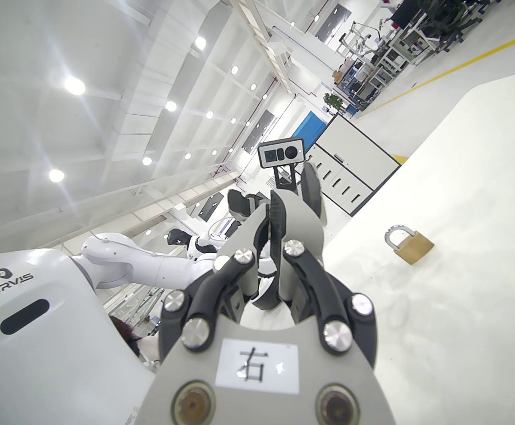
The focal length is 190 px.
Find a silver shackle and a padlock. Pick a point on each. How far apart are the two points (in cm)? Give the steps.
Silver shackle: at (392, 229), depth ≈ 27.3 cm
Padlock: at (415, 245), depth ≈ 26.4 cm
Gap across the image ≈ 3.6 cm
Depth gap = 27.3 - 26.4 = 0.9 cm
Straight-line distance = sqrt(gap across the image^2 + depth gap^2) = sqrt(3.6^2 + 0.9^2) = 3.7 cm
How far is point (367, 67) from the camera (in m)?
4.92
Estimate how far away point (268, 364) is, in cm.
5.0
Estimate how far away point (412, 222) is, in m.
0.33
